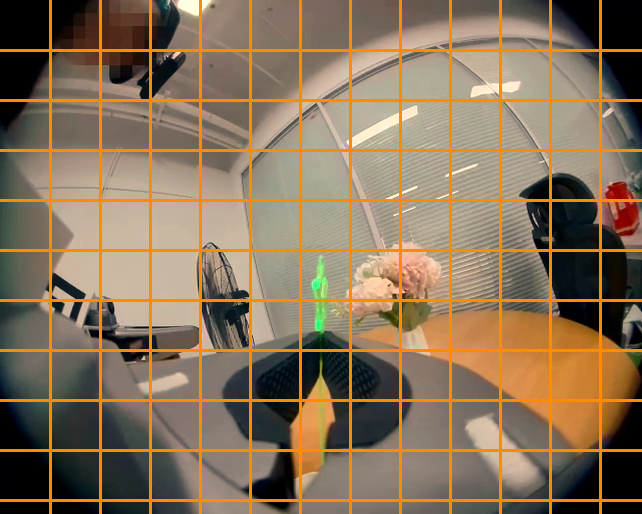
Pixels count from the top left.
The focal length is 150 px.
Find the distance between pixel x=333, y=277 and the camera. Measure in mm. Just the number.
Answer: 951
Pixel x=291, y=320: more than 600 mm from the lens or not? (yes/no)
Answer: yes
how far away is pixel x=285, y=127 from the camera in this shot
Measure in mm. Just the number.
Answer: 1126
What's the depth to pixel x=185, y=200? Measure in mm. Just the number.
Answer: 1199
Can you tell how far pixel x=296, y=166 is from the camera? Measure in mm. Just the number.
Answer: 1093
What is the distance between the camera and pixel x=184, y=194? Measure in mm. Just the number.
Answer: 1200
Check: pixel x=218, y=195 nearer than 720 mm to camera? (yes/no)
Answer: no
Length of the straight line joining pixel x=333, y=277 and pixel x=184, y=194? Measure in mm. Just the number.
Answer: 1708
